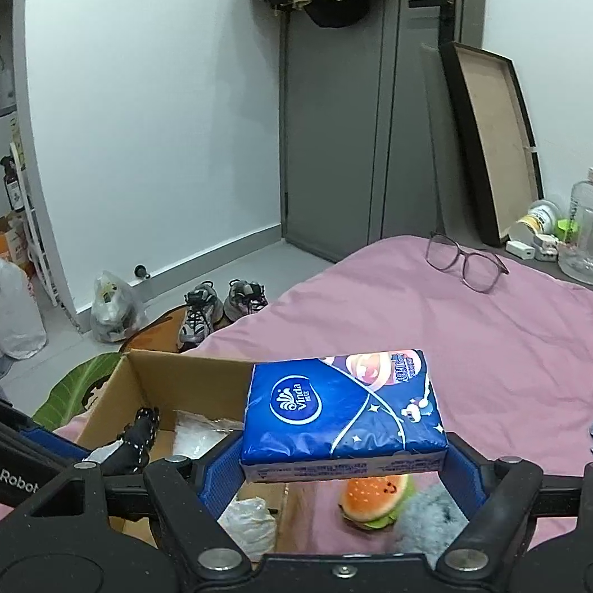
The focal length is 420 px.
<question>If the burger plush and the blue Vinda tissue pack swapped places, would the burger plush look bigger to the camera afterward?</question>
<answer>yes</answer>
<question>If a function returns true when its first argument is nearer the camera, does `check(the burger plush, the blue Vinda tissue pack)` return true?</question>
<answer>no</answer>
